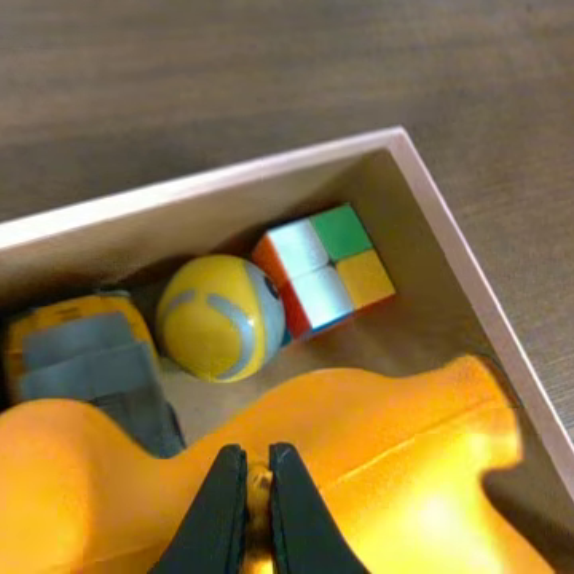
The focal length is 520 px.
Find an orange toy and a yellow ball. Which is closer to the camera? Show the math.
Orange toy: at (50, 499), depth ≈ 10.5 cm
Yellow ball: at (220, 319), depth ≈ 21.5 cm
Depths: 10.5 < 21.5
Answer: orange toy
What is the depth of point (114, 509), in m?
0.104
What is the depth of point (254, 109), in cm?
33.1
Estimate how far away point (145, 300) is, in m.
0.262
